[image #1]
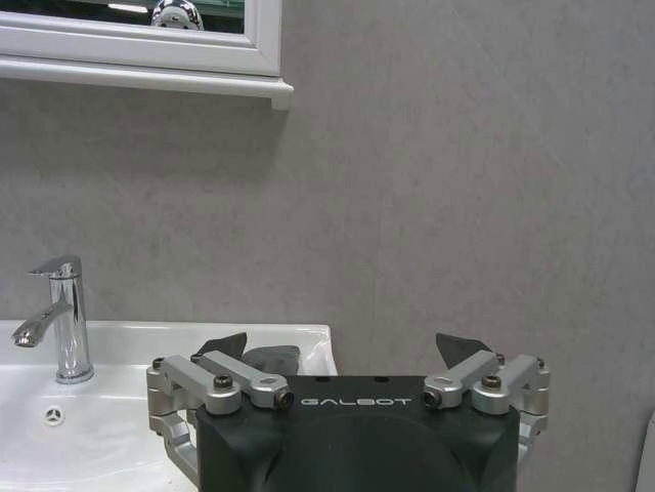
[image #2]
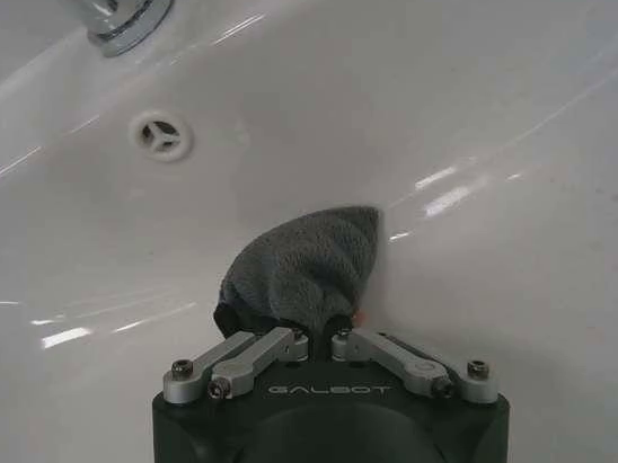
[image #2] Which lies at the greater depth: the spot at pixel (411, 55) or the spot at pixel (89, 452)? the spot at pixel (89, 452)
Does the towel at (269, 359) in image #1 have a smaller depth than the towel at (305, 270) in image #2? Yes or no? no
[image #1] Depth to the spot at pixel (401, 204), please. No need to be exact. 0.70 m
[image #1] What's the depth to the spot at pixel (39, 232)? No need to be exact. 0.64 m
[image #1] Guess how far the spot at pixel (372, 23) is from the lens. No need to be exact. 0.65 m
